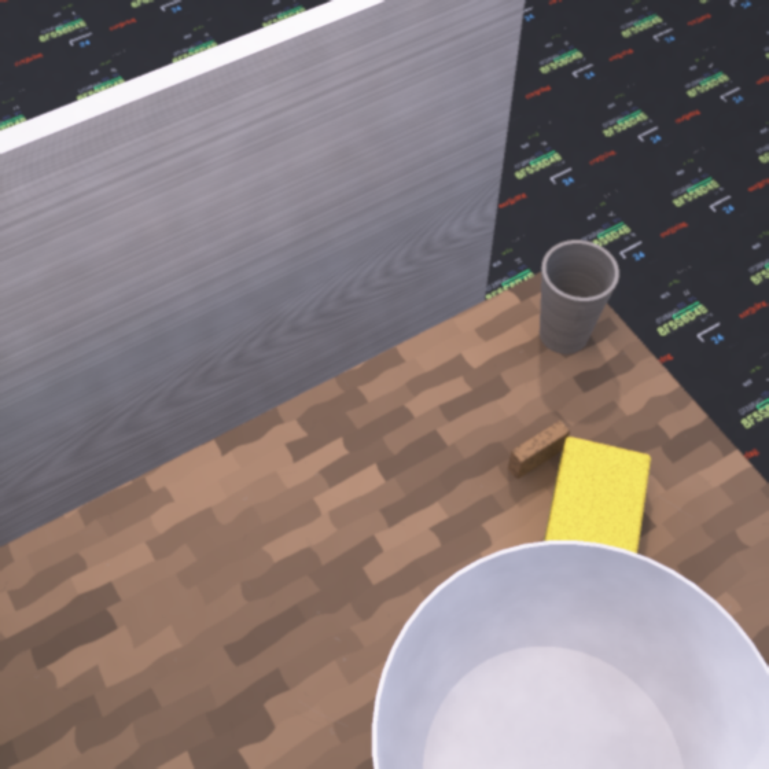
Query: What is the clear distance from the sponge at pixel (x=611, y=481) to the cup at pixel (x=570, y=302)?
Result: Roughly 103 mm.
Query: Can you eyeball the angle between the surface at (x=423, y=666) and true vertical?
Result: Roughly 18°.
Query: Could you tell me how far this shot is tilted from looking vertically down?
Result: Roughly 32°.
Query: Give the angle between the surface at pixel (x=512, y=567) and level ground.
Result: Roughly 85°.
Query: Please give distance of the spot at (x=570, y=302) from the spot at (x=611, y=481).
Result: Roughly 153 mm.
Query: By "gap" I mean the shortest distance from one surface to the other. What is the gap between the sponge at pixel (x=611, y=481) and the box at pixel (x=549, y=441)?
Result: Roughly 4 mm.
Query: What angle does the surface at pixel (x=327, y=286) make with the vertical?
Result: Roughly 0°.
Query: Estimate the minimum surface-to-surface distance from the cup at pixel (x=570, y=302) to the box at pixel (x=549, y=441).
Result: Roughly 86 mm.
